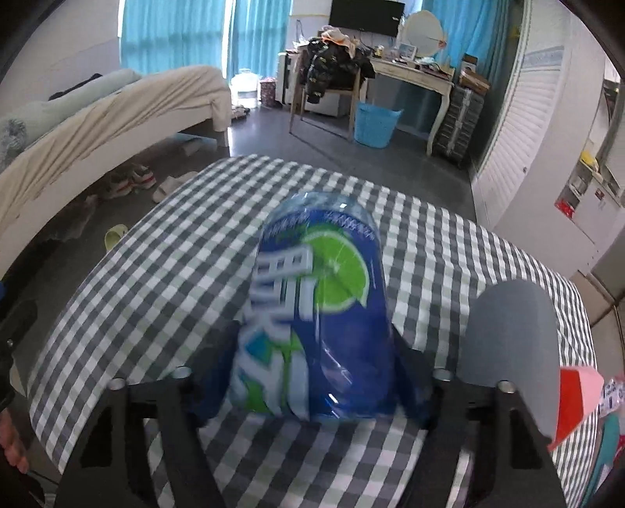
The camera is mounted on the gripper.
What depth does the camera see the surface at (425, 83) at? 53.7in
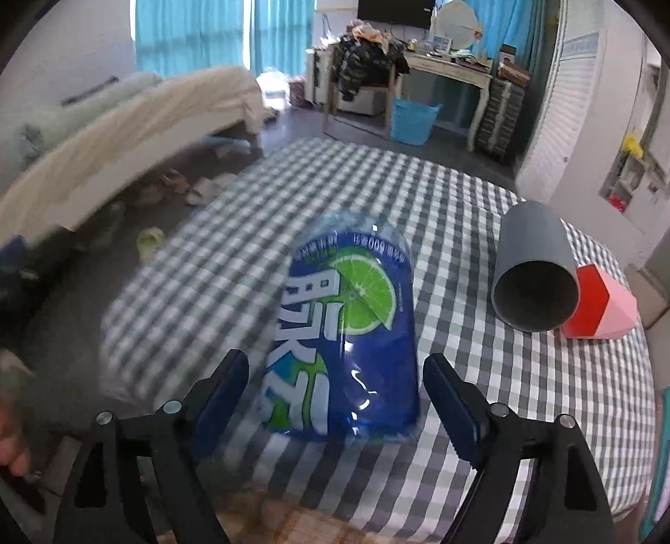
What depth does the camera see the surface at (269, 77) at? 83.1in
